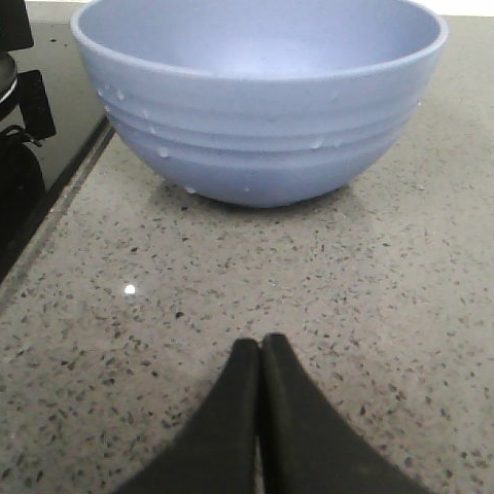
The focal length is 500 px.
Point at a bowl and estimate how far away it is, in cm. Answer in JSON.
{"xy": [256, 103], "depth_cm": 15.8}
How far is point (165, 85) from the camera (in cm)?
16.0
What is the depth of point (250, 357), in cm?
10.0
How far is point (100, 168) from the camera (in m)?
0.253
